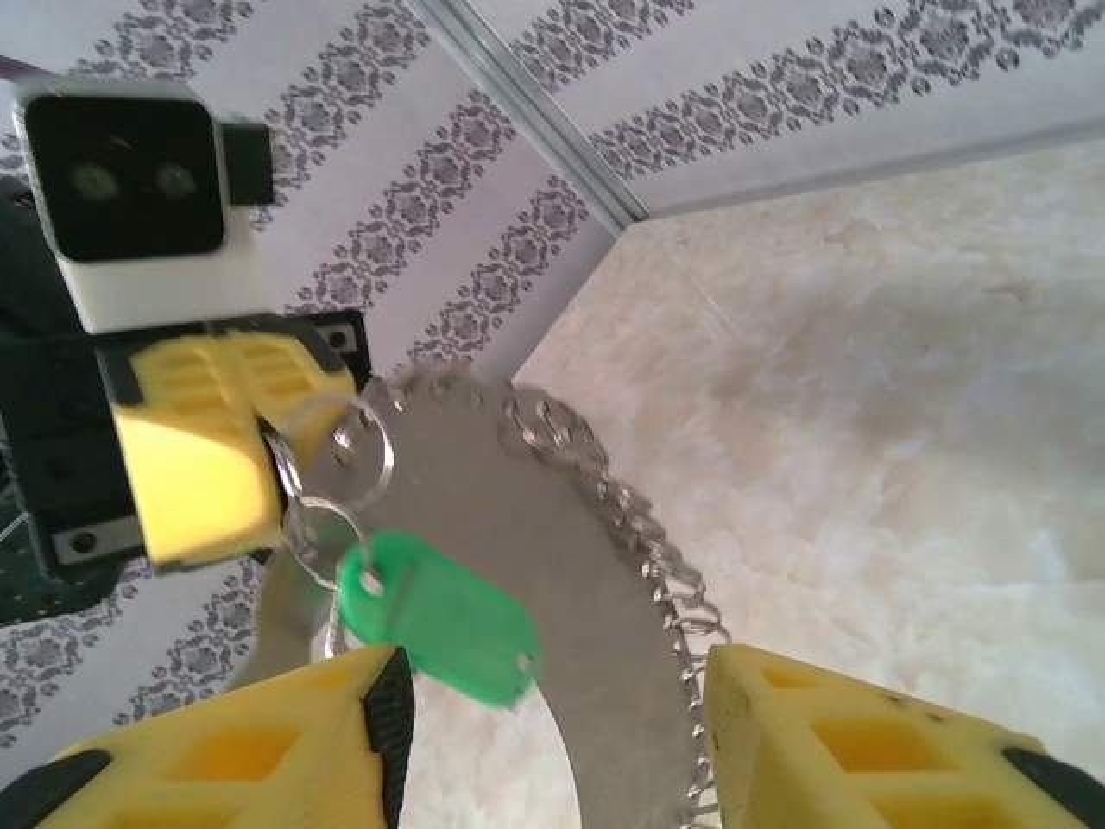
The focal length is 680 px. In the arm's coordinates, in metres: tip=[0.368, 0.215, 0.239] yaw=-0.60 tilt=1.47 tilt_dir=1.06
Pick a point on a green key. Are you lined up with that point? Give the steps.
Green key: at (467, 634)
Going straight down, the gripper lands: below the picture
Error right in the picture: about -0.034 m
Error up in the picture: about 0.032 m
Picture right, in the arm's axes = (cos(yaw), sin(yaw)) = (cos(-0.60), sin(-0.60)) = (0.825, -0.565)
Picture up, in the arm's axes = (-sin(yaw), cos(yaw)) = (0.565, 0.825)
Move = error right * picture right + error up * picture up = -0.034 * (0.825, -0.565) + 0.032 * (0.565, 0.825) = (-0.010, 0.046) m
Target = tip + move = (0.368, 0.215) + (-0.010, 0.046) = (0.358, 0.261) m
Length of the move = sqrt((-0.010)^2 + 0.046^2) = 0.047 m
Lined up (within 0.02 m)? 0.047 >= 0.02, so no
